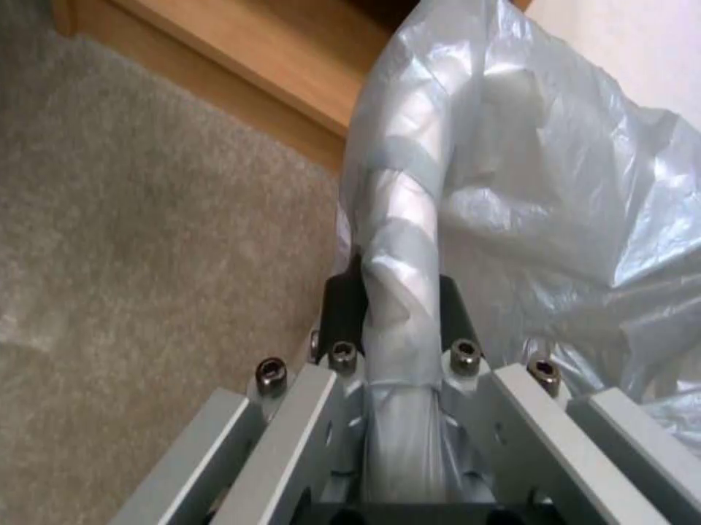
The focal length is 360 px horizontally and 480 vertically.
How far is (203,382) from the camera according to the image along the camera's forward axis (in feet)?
1.021

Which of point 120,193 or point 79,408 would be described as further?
point 120,193

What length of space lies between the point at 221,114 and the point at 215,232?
0.365 ft

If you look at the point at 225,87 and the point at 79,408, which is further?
the point at 225,87

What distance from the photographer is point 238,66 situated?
0.363 m

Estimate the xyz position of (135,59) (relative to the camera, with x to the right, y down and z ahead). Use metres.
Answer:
(-0.234, -0.165, 0.381)

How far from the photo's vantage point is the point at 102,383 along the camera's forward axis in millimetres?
280

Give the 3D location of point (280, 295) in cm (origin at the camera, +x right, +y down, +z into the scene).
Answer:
(-7.3, 2.6, 36.9)

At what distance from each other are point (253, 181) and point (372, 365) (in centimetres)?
33.2

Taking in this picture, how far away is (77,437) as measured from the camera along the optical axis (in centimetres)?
26.2

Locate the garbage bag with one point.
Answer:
(548, 183)

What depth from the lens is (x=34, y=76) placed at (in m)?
0.335

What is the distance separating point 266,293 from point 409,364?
28.9cm

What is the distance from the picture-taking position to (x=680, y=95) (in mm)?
660

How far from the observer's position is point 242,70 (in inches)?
14.38

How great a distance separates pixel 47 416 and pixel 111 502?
6.7cm

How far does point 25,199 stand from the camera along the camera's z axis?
0.299m

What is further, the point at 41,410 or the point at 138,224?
the point at 138,224
